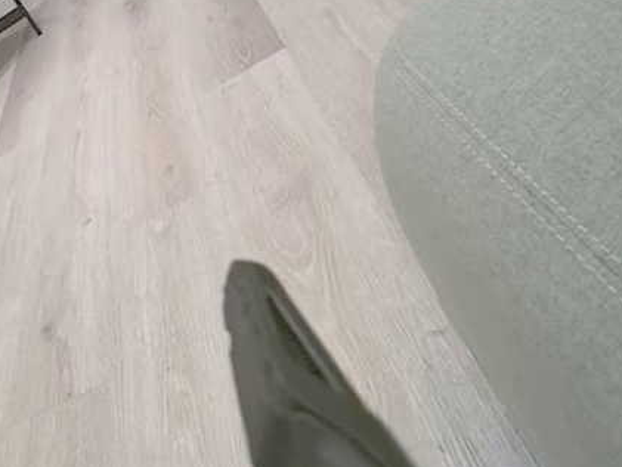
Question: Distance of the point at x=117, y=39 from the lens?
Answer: 181.3 cm

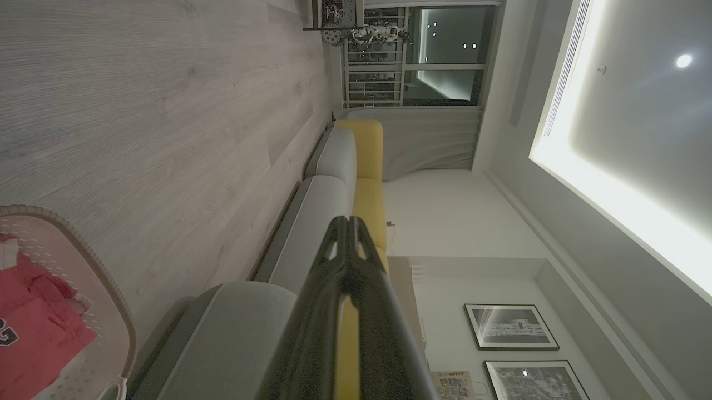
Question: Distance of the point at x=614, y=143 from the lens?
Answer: 238.5 cm

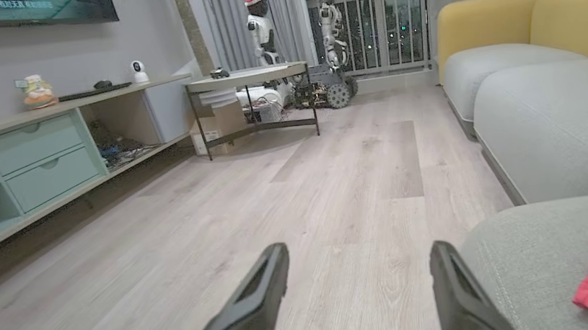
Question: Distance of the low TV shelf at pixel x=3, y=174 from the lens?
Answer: 147.1 cm

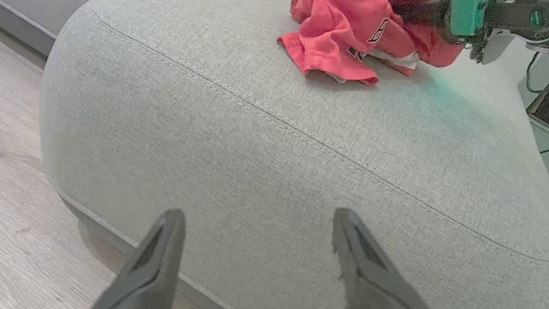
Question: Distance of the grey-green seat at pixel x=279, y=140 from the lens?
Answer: 31.5 cm

